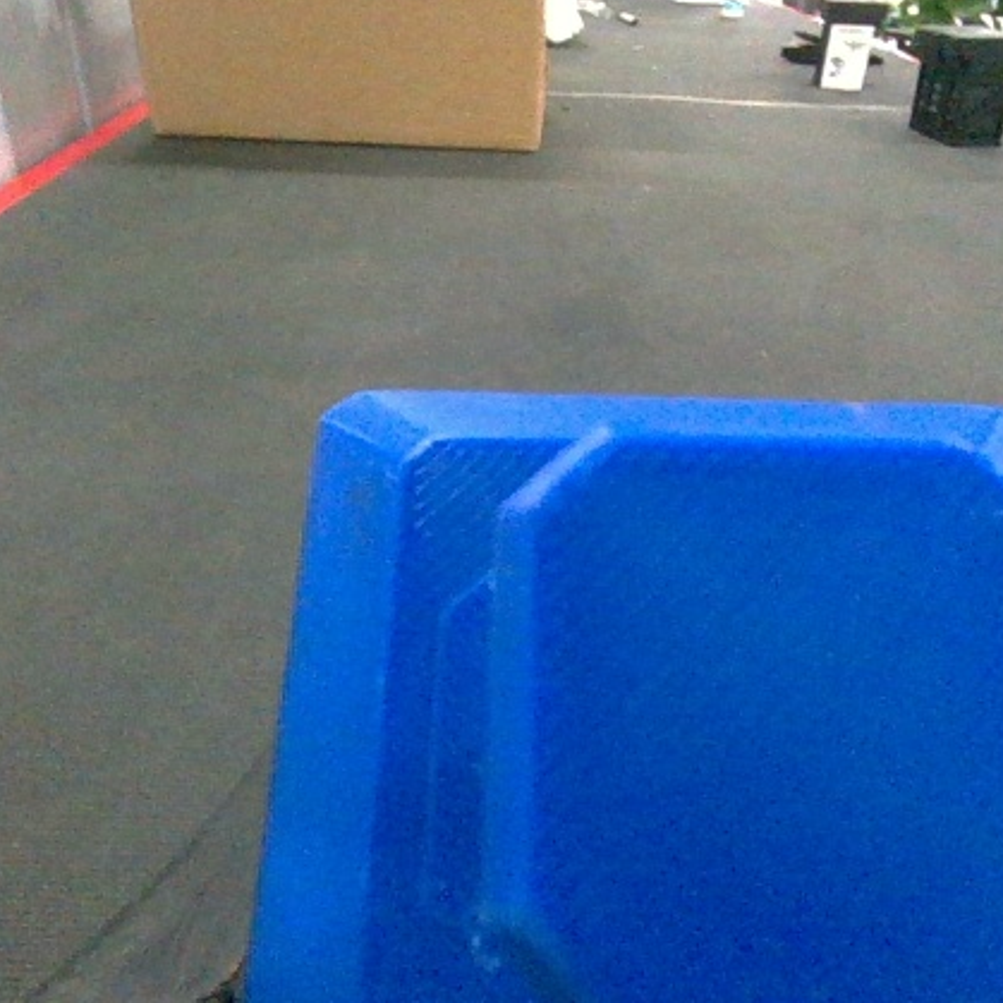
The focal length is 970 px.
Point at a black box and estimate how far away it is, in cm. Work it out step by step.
Location: (970, 70)
Endpoints: (970, 145), (974, 28)
Span in the image = sqrt((974 - 970)^2 + (145 - 28)^2) = 117 px
Actual span ≈ 15.1 cm
Distance from the camera = focal length * actual span / span in the image = 970 * 15.1 / 117 = 125.2 cm
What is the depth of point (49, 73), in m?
1.078
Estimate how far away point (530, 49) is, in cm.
107.7
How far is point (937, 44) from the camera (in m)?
1.234
